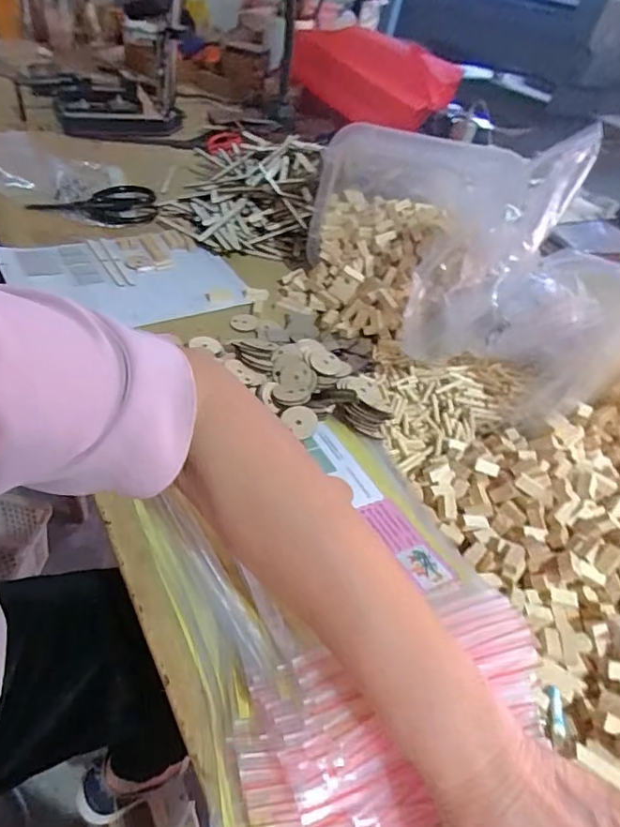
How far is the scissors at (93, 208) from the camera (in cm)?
77.7
